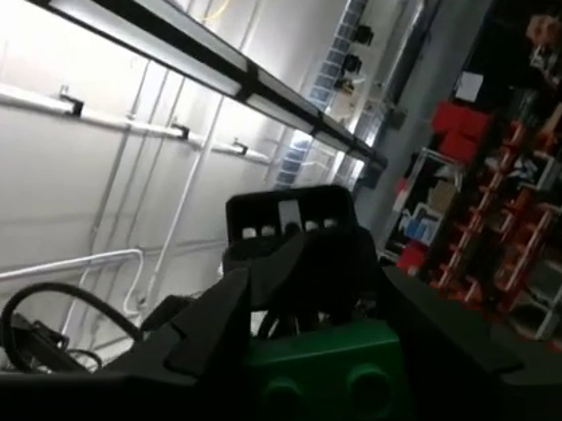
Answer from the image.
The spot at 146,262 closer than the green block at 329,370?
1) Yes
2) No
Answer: 2
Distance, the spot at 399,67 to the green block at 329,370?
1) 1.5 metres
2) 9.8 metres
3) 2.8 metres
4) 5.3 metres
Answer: 4
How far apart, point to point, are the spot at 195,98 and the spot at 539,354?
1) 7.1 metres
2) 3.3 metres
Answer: 2
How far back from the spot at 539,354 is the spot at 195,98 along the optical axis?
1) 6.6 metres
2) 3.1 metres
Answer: 2
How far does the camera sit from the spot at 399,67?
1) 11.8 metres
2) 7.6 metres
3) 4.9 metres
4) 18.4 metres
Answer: 3
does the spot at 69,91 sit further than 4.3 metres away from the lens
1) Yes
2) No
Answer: 2
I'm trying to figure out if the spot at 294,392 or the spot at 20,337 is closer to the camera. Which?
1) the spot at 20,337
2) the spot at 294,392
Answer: 2
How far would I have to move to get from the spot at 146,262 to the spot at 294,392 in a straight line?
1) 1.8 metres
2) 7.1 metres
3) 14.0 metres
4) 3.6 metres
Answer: 4
